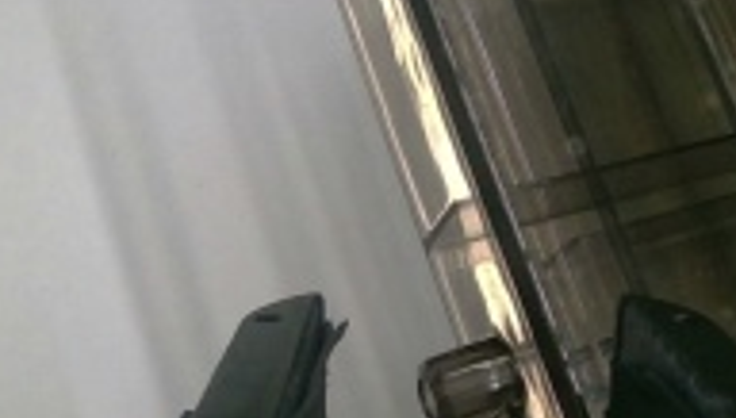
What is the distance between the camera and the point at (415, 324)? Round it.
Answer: approximately 20 cm
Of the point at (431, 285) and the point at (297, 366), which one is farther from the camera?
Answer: the point at (431, 285)
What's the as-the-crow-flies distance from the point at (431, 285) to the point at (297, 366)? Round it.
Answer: approximately 12 cm
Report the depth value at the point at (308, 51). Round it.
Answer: approximately 22 cm
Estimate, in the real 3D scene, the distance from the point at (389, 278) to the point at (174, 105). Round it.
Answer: approximately 7 cm
